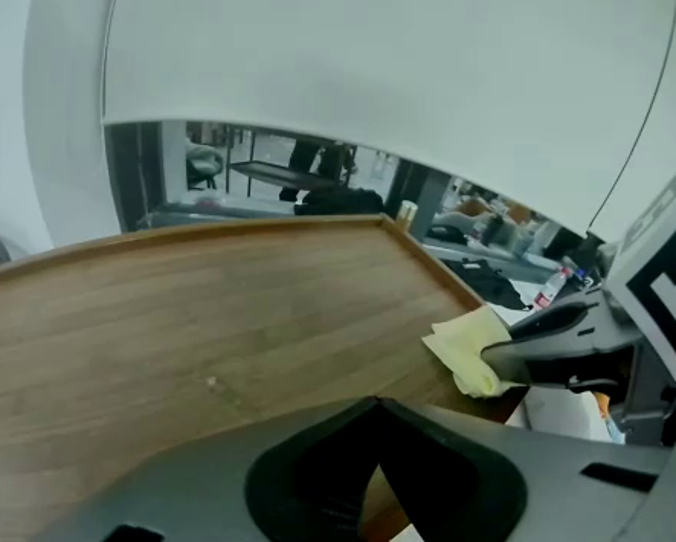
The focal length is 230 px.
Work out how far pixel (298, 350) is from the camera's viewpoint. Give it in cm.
Depth: 16.1 centimetres.
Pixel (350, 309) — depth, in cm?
Maybe 20.1 centimetres.
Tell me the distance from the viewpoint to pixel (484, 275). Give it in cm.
The camera is 73.5 centimetres from pixel (484, 275).
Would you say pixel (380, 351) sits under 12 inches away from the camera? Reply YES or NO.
YES
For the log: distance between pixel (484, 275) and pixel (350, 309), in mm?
About 746 millimetres apart.
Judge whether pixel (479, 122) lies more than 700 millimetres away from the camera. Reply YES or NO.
NO
